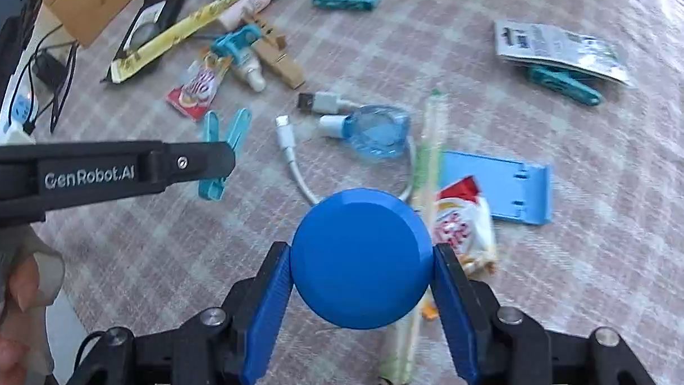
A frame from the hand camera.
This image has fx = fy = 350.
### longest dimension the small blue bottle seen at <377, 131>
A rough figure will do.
52 millimetres

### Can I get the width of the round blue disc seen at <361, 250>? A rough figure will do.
47 millimetres

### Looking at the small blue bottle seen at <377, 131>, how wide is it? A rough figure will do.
31 millimetres

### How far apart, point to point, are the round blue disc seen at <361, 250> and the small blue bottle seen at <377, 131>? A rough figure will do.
105 millimetres

